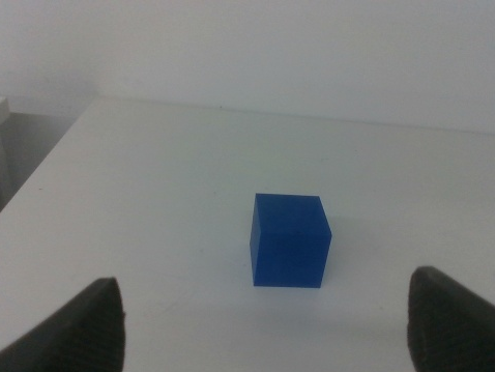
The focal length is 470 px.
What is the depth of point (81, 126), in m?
0.554
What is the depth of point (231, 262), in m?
0.367
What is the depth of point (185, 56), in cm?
59.9
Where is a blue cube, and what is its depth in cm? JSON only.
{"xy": [290, 234], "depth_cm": 31.5}
